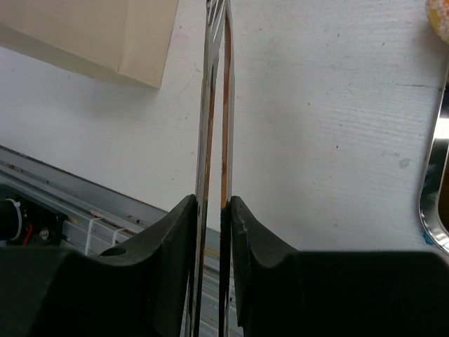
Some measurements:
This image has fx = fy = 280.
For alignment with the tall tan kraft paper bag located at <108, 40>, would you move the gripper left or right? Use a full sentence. To line up with the tall tan kraft paper bag located at <108, 40>, the gripper must shift left.
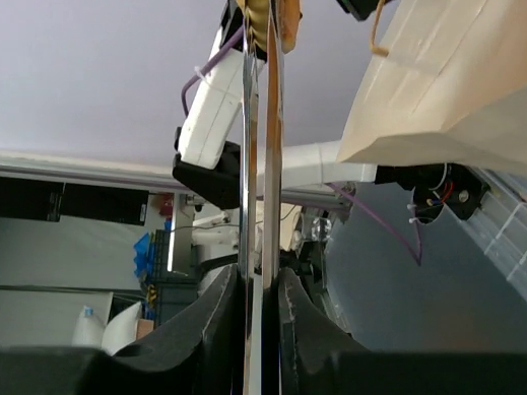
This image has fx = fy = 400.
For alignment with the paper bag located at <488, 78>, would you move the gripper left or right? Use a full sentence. To line up with the paper bag located at <488, 78>, the gripper must shift right.
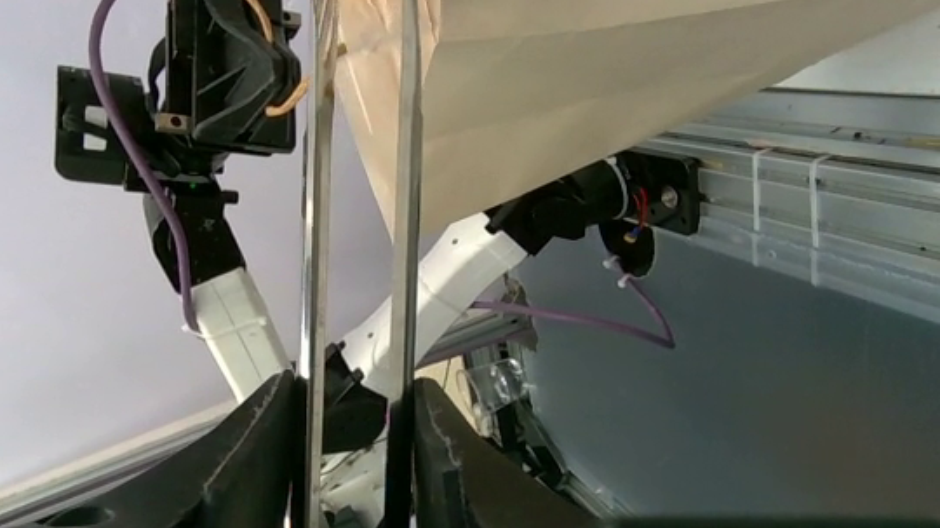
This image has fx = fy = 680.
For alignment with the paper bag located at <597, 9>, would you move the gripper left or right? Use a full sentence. To line up with the paper bag located at <597, 9>, the gripper must shift right.
